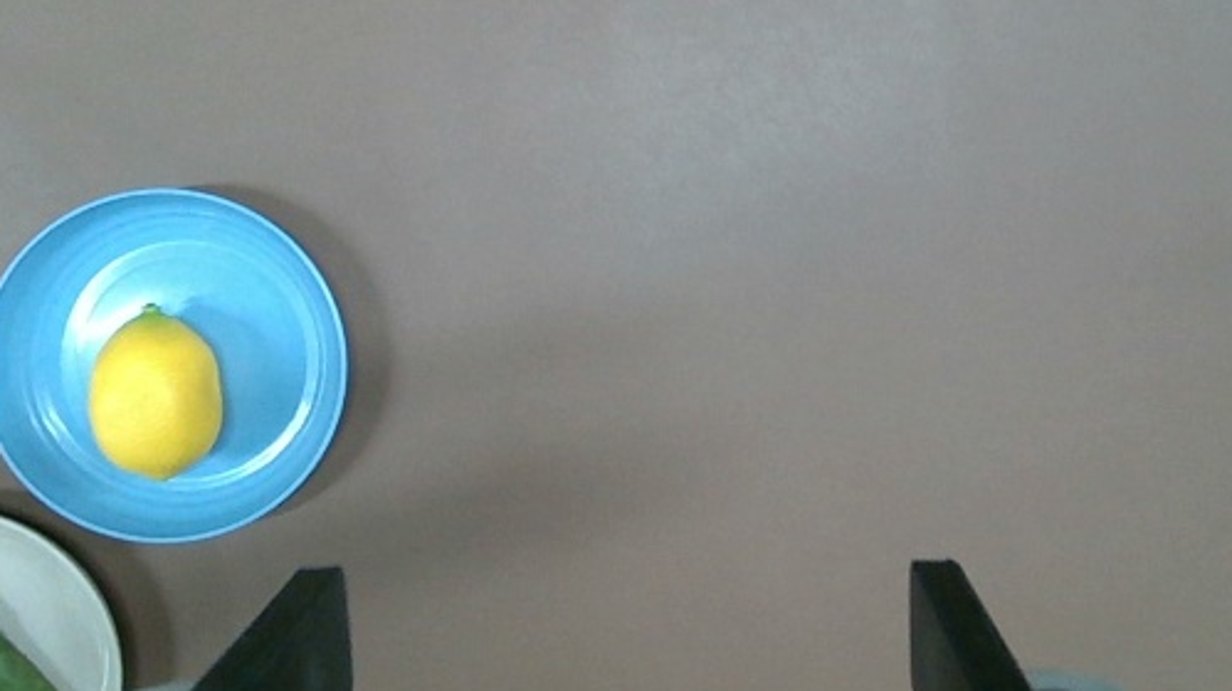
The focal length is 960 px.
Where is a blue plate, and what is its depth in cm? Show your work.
Pixel: (198, 255)
Opposite edges: (162, 188), (162, 541)
Apparent span = 541 - 188 = 353 px
True span ≈ 19.8 cm
Depth = focal length × true span / apparent span = 960 × 19.8 / 353 = 53.8 cm
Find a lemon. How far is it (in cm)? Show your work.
Pixel: (154, 403)
Opposite edges: (104, 347), (207, 450)
Apparent span = √((207 - 104)² + (450 - 347)²) = 146 px
True span ≈ 7.5 cm
Depth = focal length × true span / apparent span = 960 × 7.5 / 146 = 49.3 cm
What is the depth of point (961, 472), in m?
0.590
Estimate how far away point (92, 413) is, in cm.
49.0
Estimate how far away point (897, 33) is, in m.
0.579
